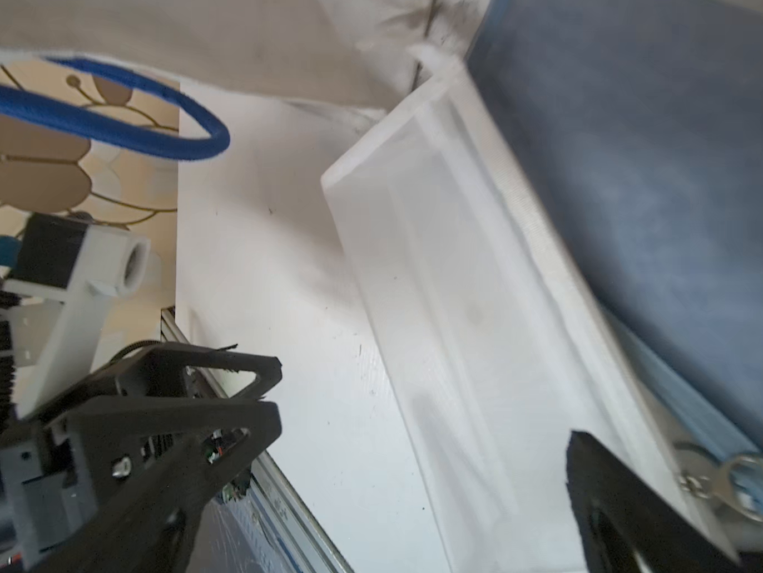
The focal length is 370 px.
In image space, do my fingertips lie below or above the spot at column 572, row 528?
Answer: above
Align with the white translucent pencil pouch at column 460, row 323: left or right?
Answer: right
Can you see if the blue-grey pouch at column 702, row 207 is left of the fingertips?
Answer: no
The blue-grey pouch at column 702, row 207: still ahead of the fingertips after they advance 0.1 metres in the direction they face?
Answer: no
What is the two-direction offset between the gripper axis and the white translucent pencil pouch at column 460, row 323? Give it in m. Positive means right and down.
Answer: [0.048, 0.052]
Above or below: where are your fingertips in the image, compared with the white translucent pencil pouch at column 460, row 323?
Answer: below
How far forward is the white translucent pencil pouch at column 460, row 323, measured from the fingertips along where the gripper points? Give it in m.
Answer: 0.121
